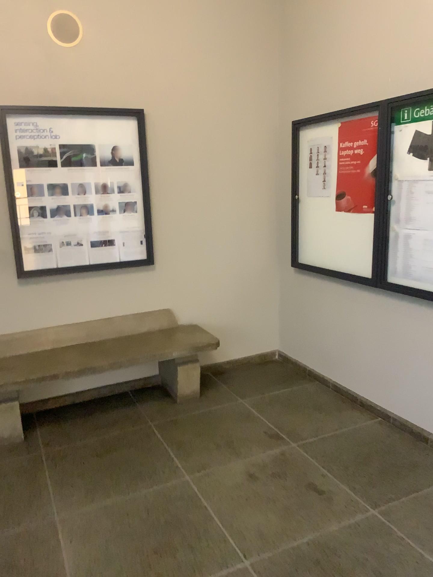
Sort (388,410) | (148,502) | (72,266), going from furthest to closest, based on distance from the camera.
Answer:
1. (72,266)
2. (388,410)
3. (148,502)

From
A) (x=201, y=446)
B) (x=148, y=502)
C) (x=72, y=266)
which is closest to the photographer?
(x=148, y=502)

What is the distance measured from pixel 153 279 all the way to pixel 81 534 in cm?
194

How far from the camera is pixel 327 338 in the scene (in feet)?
12.0

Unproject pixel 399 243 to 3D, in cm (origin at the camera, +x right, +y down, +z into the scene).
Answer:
(111, -23, 291)

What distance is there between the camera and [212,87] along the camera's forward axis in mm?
3676

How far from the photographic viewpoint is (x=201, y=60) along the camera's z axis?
11.8 ft

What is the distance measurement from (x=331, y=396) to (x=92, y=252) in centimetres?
202

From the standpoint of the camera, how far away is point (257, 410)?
3340 millimetres

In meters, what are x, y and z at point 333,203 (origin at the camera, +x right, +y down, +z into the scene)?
(0.83, -0.56, 3.40)

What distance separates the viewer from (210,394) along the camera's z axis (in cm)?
362

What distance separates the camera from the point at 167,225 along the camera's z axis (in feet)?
12.2

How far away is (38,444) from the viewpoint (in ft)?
9.89

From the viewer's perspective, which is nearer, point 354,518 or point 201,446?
point 354,518

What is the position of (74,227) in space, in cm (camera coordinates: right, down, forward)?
(-100, -39, 342)

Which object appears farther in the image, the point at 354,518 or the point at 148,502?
the point at 148,502

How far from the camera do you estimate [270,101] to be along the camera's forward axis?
3.90 m

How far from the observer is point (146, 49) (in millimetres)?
3420

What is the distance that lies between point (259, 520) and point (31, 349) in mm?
1985

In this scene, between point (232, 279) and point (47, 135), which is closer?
point (47, 135)

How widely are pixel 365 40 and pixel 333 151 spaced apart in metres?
0.69

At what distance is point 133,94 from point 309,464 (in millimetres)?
2711

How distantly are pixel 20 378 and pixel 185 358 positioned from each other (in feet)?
3.59
